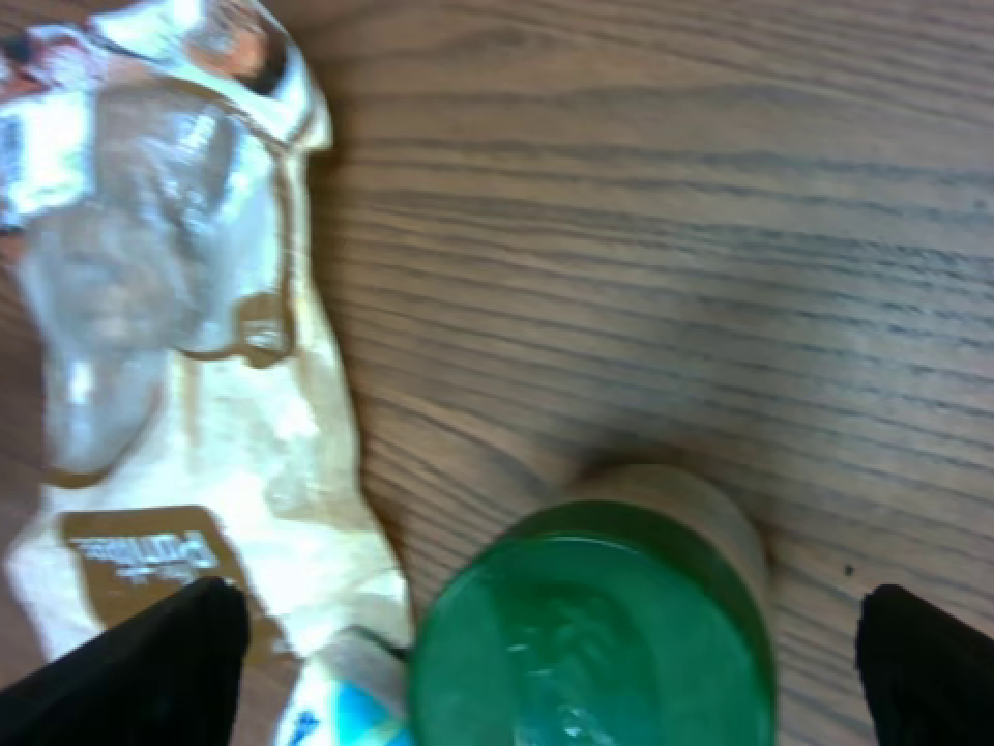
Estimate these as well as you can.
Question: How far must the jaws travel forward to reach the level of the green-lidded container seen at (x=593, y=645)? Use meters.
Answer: 0.008 m

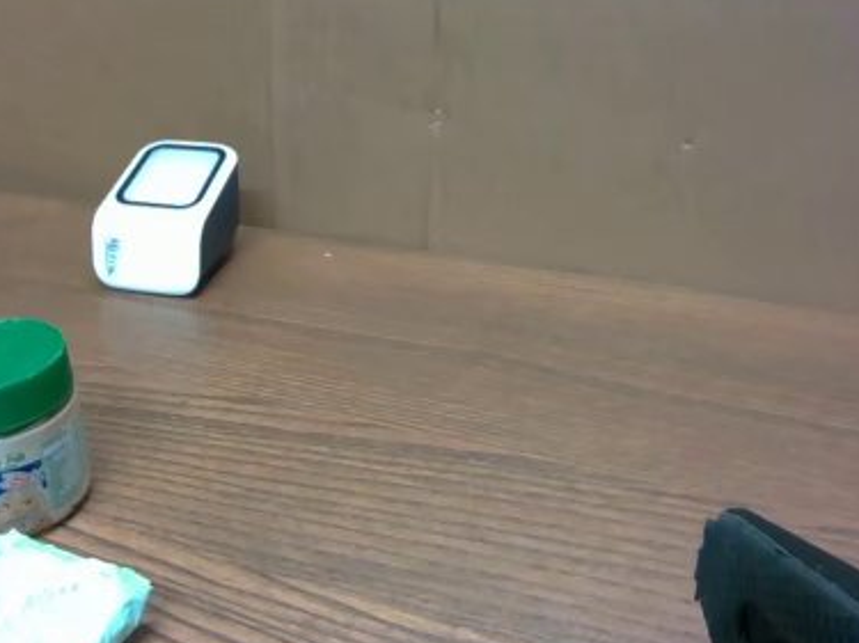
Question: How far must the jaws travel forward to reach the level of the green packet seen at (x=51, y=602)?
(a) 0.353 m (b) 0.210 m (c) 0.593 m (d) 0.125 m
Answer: (d) 0.125 m

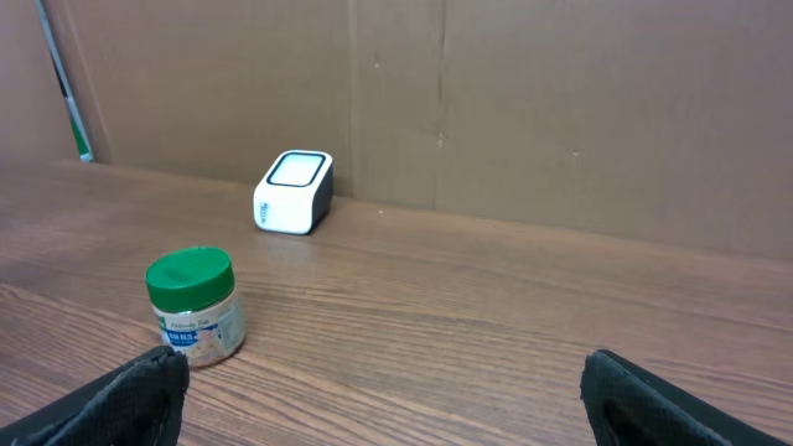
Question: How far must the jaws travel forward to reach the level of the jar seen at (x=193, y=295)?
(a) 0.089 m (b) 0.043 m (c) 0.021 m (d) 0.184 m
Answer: (d) 0.184 m

